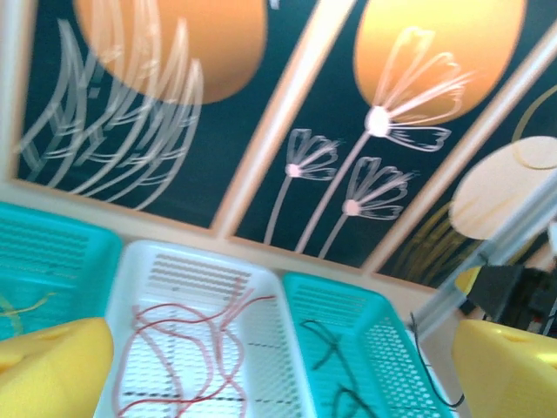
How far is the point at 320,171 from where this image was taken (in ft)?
1.970

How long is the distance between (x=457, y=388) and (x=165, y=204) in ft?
2.474

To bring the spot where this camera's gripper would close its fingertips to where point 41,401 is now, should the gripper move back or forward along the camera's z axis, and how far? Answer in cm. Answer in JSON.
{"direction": "back", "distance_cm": 2.6}

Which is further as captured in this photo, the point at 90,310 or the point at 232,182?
the point at 232,182

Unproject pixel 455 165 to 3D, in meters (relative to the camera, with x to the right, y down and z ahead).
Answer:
(0.338, -0.085, 0.647)

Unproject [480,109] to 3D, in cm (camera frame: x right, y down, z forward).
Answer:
(35.0, -17.4, 58.4)

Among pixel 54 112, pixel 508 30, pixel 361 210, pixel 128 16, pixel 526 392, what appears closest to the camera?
pixel 526 392

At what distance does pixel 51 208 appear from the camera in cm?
53.8

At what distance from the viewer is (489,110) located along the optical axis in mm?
589

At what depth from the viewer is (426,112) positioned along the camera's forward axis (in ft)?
1.870

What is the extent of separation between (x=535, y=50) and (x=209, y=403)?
28.85 inches

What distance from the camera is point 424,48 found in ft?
1.663

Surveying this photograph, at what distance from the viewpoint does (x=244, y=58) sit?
1.547ft

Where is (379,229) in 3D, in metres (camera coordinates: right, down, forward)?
(0.210, 0.038, 0.707)

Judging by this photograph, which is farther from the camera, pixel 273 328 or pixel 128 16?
pixel 273 328

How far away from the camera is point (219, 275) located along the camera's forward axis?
598 mm

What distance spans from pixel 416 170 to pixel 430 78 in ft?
0.544

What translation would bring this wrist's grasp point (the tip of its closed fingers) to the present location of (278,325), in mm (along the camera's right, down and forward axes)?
(1, 148, 456)

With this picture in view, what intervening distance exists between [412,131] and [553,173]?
360 mm

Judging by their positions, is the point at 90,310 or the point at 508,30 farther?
the point at 508,30

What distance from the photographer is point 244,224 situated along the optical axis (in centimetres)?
63.6

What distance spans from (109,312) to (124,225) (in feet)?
0.664

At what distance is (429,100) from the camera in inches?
21.99

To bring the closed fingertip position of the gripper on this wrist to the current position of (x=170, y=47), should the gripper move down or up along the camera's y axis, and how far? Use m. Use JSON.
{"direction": "up", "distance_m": 0.248}

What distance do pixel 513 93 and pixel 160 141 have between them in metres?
0.587

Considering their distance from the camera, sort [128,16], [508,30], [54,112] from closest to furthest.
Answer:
[128,16] → [54,112] → [508,30]

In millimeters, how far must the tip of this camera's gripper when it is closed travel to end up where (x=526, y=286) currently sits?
319
